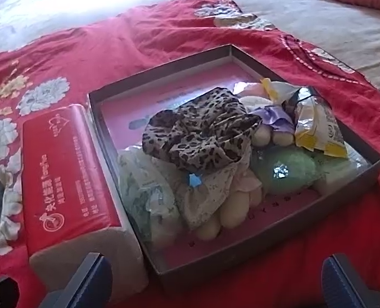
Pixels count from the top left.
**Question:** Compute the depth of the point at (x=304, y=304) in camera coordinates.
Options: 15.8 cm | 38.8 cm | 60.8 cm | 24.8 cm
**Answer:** 24.8 cm

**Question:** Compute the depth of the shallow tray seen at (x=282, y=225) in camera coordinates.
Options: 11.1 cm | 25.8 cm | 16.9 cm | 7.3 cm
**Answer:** 25.8 cm

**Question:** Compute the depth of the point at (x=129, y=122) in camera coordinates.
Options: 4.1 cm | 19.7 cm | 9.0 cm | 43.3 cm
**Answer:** 43.3 cm

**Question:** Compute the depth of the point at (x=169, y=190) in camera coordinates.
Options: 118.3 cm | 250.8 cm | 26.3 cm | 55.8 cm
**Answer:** 26.3 cm

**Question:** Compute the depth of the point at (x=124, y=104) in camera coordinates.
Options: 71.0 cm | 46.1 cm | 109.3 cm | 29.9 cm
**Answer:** 46.1 cm

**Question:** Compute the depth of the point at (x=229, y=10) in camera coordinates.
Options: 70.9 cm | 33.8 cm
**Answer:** 70.9 cm

